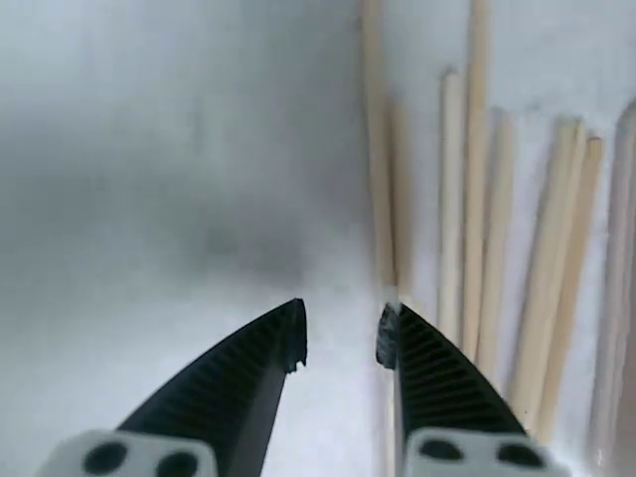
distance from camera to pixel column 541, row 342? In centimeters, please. 16.7 cm.
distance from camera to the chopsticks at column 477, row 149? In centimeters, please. 15.3 cm.
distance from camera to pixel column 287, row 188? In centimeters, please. 14.4 cm.
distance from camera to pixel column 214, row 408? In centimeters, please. 9.1 cm.
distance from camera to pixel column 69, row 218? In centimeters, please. 13.4 cm.
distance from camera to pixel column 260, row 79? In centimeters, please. 13.7 cm.
